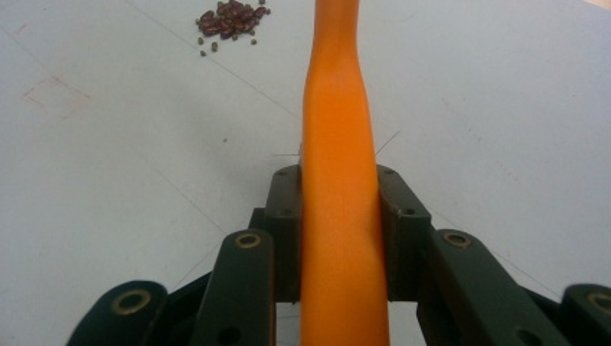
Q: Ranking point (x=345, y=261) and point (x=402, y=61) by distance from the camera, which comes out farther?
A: point (x=402, y=61)
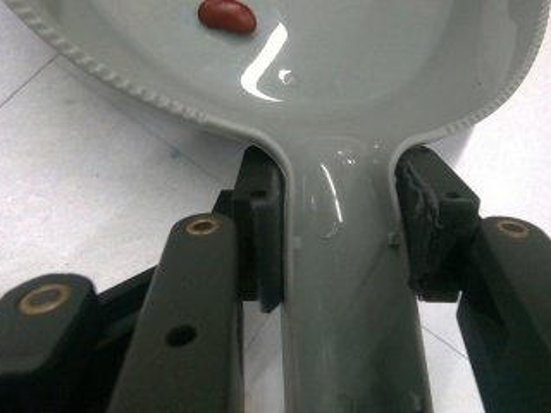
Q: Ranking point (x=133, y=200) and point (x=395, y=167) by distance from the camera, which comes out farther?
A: point (x=133, y=200)
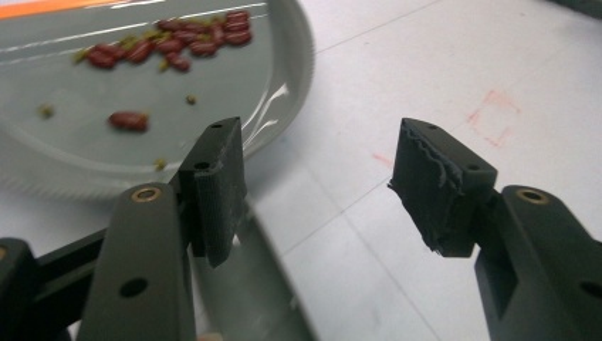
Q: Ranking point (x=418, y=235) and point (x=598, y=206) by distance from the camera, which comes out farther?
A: point (x=598, y=206)
